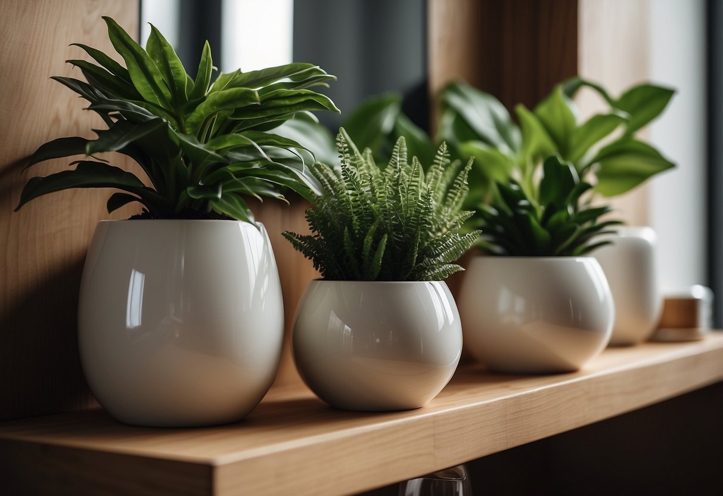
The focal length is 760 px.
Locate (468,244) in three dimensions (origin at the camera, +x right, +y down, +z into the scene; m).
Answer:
(0.10, 0.00, 0.73)

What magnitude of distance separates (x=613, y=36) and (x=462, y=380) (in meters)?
0.87

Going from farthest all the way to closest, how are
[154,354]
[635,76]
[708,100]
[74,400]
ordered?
1. [708,100]
2. [635,76]
3. [74,400]
4. [154,354]

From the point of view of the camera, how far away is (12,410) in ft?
2.15

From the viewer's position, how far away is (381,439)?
61 centimetres

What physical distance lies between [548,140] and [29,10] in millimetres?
727

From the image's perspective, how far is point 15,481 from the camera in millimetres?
582

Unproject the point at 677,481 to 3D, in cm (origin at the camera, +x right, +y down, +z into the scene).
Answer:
(57, 42, 136)

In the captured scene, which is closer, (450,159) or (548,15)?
(450,159)

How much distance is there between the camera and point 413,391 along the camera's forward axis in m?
0.68

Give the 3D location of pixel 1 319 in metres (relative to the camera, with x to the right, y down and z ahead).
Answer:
(-0.31, 0.06, 0.64)

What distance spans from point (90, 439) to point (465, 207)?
2.23ft

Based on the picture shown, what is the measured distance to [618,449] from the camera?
4.57 ft

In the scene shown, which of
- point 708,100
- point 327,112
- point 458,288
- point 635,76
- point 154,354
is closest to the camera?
point 154,354

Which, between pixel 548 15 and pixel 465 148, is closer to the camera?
pixel 465 148

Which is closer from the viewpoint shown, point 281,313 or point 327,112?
point 281,313

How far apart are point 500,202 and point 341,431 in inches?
20.5

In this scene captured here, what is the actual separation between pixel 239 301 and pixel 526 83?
2.97 ft

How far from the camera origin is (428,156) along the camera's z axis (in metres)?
1.08

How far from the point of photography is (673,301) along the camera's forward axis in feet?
4.53

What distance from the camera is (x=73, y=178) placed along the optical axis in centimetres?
60

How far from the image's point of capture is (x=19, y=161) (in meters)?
0.66

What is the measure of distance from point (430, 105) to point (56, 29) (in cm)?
63
